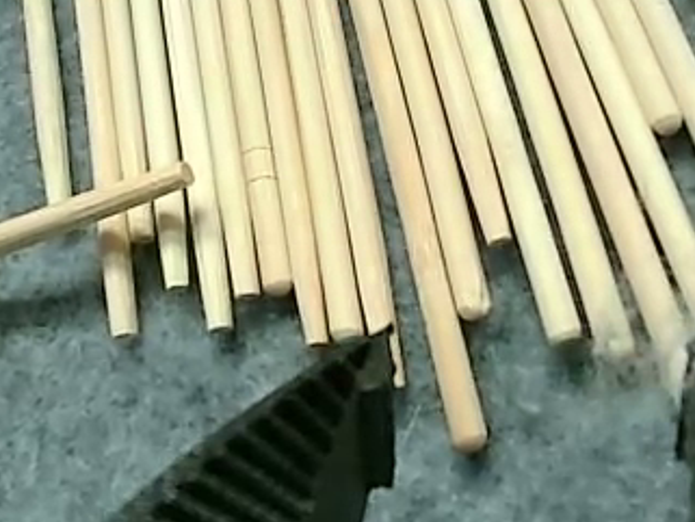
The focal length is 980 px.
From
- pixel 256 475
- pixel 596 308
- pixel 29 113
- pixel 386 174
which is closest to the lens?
pixel 256 475

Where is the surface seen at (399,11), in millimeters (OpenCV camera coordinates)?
(9, -45, 175)

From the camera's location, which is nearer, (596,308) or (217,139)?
(596,308)

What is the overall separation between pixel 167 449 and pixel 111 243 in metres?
0.039

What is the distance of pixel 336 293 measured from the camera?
0.166 meters

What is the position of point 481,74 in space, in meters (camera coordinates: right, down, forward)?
(0.023, -0.032, 0.167)

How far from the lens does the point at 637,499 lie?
0.147m

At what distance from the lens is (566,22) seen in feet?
0.541

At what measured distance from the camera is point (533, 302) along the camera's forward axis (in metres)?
0.159

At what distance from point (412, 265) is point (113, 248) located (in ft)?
0.186

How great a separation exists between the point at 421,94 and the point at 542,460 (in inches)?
2.57

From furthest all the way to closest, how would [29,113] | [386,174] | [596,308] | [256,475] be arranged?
[29,113]
[386,174]
[596,308]
[256,475]

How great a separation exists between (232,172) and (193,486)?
3.34 inches

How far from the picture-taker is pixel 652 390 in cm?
14.9

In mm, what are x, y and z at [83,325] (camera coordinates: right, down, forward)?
(-49, 12, 188)

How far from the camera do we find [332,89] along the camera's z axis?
0.576 feet

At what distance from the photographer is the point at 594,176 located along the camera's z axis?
6.20 inches

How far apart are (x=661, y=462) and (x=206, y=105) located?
102mm

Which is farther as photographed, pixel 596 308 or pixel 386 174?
pixel 386 174

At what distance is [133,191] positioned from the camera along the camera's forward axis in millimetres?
175

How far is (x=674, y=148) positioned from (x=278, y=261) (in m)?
0.070

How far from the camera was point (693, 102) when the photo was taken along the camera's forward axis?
0.155 metres

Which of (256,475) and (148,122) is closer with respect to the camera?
(256,475)
